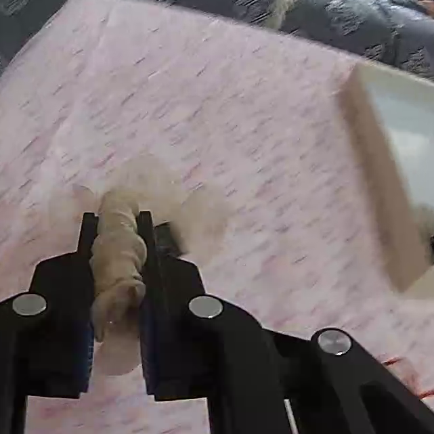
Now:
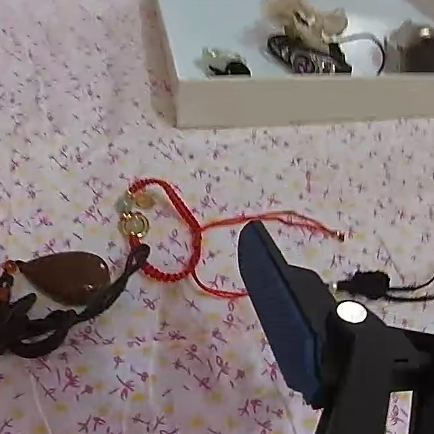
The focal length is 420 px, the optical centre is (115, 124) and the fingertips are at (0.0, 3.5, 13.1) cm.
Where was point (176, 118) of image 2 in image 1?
[403, 287]
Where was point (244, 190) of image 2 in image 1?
out of view
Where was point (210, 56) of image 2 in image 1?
[425, 216]
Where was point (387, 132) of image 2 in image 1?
out of view
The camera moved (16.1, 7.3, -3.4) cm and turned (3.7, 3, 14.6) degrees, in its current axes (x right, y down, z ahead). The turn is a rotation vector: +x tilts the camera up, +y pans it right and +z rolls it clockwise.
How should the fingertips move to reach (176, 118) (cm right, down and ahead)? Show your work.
Same point in image 1: (403, 287)
Lens distortion: too large to triangulate
Depth: about 24.6 cm
Right of the camera = (x - centre x) * depth / focal length = (176 - 115) * 24.6 / 420 = 3.6 cm
Down from the camera = (y - centre y) * depth / focal length = (118 - 124) * 24.6 / 420 = -0.4 cm
Offset = (right, down, depth) - fingertips = (3.6, -0.4, 24.6) - (0.0, 3.5, 13.1) = (3.6, -3.9, 11.5) cm
Between the fingers? no
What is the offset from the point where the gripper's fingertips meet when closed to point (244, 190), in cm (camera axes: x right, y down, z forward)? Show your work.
Same point in image 1: out of view, so can't triangulate
Depth: about 20.6 cm
Right of the camera: about 6.6 cm
Down from the camera: about 3.4 cm
Offset = (right, down, depth) - fingertips = (6.6, 3.4, 20.6) - (0.0, 3.5, 13.1) = (6.6, -0.1, 7.5) cm
Between the fingers? no
